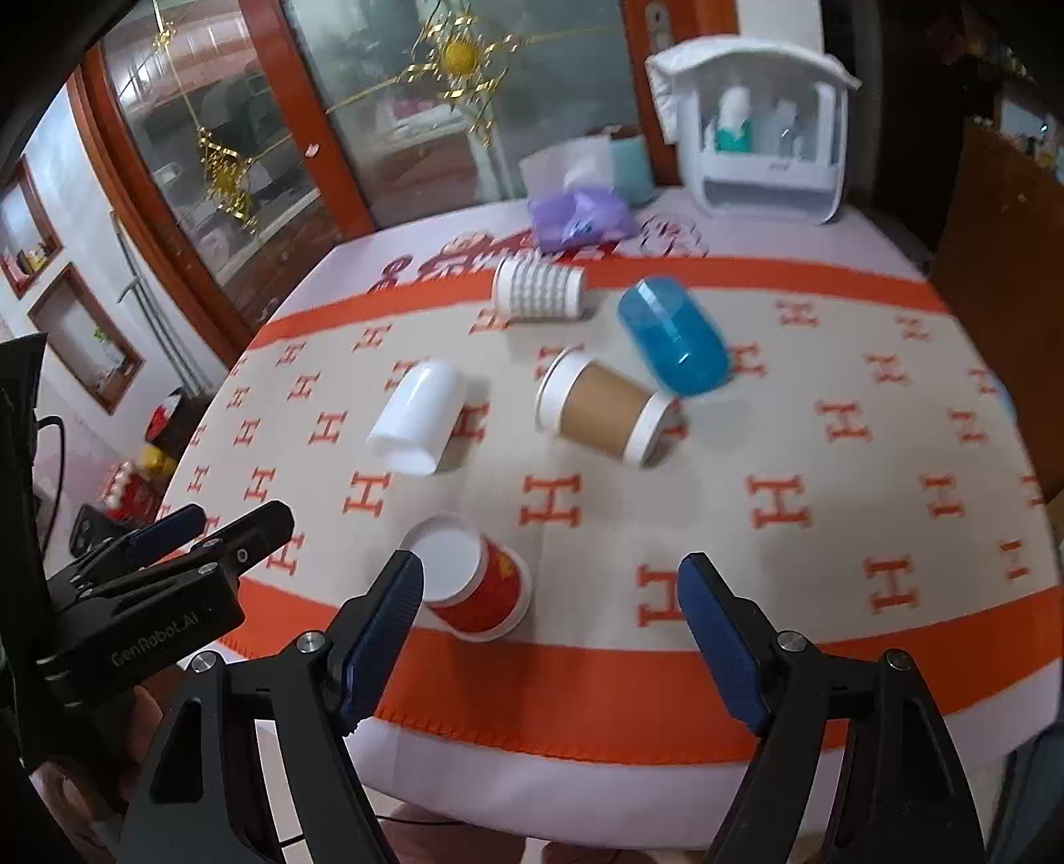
Once the picture is given a quarter turn to the right, is the brown paper cup located at <585, 403> positioned lower or higher than the white cup located at <411, 430>?
A: higher B: lower
Answer: B
To approach the brown paper cup located at <585, 403> from the side away from the white cup located at <411, 430>, do I come in from the left or right, in the camera view?
A: left B: right
Answer: B
Which of the red paper cup located at <478, 586> or the brown paper cup located at <585, 403> would a wiper moving downward from the image's top border reach sooner?
A: the brown paper cup B: the red paper cup
Answer: A
If detections are sorted by top-left-origin y in descending order, which comes first, the white cup located at <411, 430> or the red paper cup located at <478, 586>?
A: the red paper cup B: the white cup
Answer: A
